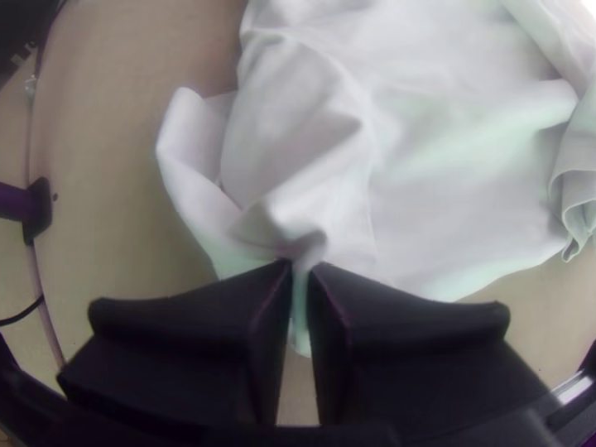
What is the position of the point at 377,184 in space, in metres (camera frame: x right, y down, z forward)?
(0.041, -0.020, 0.141)

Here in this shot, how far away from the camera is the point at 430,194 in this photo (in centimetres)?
14.1

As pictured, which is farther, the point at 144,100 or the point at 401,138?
the point at 144,100

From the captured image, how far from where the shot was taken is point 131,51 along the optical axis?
17.7 cm

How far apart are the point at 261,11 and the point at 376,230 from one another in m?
0.17

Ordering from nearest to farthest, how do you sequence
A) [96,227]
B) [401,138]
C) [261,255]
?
[261,255], [401,138], [96,227]

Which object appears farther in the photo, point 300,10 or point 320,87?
point 300,10

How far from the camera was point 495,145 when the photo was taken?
0.452 ft

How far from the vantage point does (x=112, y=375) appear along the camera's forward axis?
0.03m

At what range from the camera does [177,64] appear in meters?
0.17

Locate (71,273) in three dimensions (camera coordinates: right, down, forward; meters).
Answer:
(-0.170, 0.044, 0.163)

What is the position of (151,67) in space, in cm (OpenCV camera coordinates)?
(-11.5, -11.6, 17.3)

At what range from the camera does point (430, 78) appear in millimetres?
140

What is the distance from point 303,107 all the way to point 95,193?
157mm

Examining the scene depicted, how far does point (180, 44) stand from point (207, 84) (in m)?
0.05

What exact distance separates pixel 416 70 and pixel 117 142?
0.21m

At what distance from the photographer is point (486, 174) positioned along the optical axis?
141 millimetres

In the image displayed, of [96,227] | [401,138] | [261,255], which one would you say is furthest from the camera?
[96,227]

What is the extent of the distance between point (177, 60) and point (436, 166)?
190 millimetres

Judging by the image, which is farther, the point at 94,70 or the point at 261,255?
the point at 94,70

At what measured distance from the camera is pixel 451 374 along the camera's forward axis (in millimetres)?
34

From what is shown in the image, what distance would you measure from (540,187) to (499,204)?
0.132ft

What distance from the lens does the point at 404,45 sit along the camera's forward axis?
147mm
